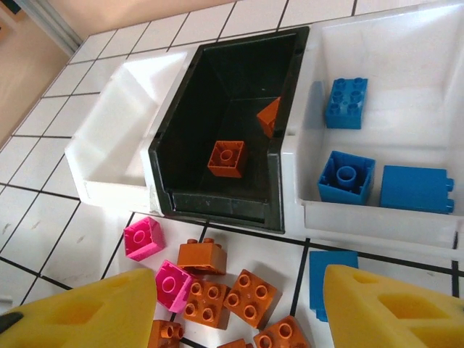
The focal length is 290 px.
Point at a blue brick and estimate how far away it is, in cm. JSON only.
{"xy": [345, 181], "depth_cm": 20.5}
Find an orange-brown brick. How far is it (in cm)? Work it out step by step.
Location: (251, 299)
Edges: (232, 288), (272, 311)
Size in pixels = √((272 - 232)² + (311 - 288)²) = 46 px
Actual size ≈ 3.4 cm
Depth = focal length · actual size / size in pixels = 290 · 3.4 / 46 = 21.4 cm
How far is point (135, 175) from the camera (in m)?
0.361
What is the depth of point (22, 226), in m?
0.399
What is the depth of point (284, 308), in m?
0.219
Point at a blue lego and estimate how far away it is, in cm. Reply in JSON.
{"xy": [416, 188], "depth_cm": 19.3}
